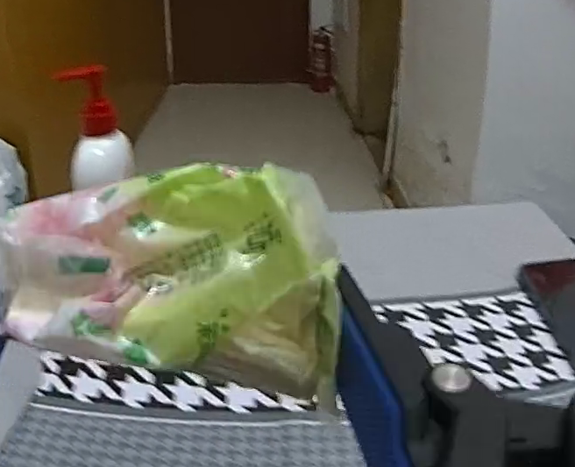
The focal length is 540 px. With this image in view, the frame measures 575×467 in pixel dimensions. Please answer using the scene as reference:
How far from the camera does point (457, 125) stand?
4.957 feet

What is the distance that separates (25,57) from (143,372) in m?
1.322

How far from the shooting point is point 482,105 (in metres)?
1.321

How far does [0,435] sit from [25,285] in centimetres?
25.8

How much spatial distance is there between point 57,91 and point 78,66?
239mm

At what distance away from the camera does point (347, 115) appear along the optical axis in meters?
3.240

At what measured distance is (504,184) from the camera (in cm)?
143.0

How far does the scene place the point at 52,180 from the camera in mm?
1625

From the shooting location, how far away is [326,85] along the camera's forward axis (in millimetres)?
3672

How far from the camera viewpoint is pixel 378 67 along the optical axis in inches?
106.99

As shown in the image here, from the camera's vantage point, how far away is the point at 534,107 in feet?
4.333

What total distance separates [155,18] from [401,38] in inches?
74.93

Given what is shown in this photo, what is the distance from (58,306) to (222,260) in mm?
33

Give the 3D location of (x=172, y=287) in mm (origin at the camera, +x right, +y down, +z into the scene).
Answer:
(-21, 11, 100)

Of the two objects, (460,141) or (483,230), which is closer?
(483,230)

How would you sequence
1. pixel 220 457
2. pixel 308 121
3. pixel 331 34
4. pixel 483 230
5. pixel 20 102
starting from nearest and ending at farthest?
pixel 220 457
pixel 483 230
pixel 20 102
pixel 308 121
pixel 331 34

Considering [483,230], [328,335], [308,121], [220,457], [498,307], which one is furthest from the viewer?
[308,121]

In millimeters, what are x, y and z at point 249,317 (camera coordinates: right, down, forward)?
(-7, 16, 99)

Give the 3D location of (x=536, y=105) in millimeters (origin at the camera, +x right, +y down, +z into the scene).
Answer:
(690, -304, 1319)

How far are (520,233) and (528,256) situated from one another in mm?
45

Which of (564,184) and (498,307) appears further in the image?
(564,184)

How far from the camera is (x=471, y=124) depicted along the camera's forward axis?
55.70 inches
